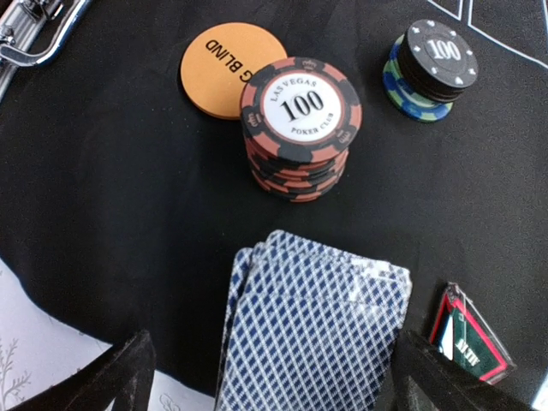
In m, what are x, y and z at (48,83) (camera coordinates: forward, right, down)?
(0.121, -0.124, -0.066)

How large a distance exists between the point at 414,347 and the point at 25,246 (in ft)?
0.560

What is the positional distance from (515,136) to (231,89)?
0.154m

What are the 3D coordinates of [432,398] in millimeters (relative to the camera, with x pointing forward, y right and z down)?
(60, 45, 55)

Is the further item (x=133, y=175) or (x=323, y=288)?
(x=133, y=175)

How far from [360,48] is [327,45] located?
0.017 m

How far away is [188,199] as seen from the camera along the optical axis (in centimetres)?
11.4

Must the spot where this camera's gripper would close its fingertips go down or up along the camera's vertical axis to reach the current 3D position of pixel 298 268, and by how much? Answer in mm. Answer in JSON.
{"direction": "up", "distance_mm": 31}

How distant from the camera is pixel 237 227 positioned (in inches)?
4.45

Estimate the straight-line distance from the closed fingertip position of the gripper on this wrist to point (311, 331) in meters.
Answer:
0.020

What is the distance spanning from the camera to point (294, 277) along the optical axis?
0.087 meters

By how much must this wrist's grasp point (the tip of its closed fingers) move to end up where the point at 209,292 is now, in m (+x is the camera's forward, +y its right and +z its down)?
(0.015, -0.025, -0.016)

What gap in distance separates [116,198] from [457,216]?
5.98 inches

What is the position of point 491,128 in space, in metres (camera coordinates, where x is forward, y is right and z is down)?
(0.123, 0.118, -0.040)

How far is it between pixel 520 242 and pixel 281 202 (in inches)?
5.03

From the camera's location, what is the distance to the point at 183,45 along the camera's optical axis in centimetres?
12.3

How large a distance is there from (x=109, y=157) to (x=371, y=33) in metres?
0.143

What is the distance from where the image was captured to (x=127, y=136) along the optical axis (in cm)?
11.6

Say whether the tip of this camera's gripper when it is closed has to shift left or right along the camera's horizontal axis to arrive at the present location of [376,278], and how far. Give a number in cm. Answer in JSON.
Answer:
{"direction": "right", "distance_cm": 3.4}

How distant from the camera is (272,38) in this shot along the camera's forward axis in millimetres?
122

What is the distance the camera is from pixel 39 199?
0.363 ft

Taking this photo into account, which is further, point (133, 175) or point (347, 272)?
point (133, 175)

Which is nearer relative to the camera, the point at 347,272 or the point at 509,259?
the point at 347,272

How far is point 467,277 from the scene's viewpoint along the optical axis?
112 millimetres

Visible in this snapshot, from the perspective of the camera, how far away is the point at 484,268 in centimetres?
11.2
